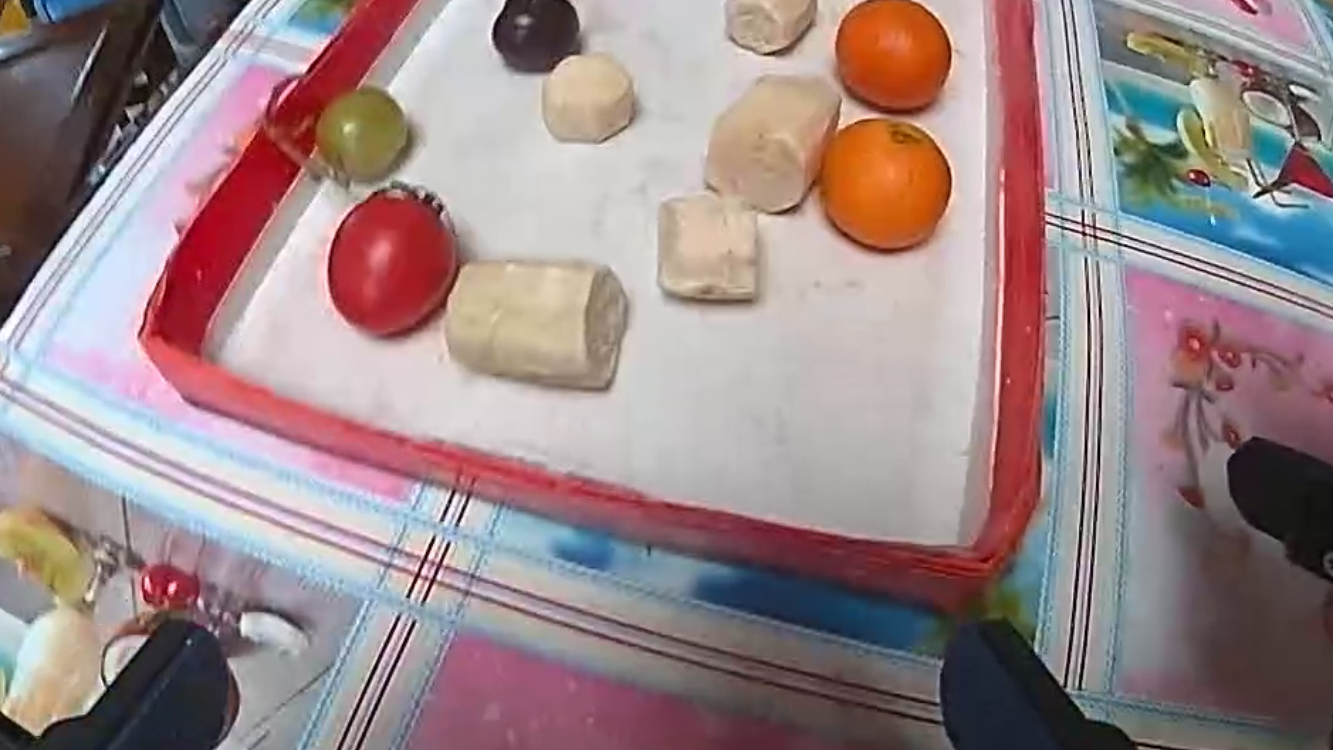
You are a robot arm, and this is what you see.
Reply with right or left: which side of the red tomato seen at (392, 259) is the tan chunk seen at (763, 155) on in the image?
right
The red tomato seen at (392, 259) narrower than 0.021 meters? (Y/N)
N
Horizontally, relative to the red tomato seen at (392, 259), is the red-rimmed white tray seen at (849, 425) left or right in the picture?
right
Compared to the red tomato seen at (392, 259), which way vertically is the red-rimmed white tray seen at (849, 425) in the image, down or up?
down
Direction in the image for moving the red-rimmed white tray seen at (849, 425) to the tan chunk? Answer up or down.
up
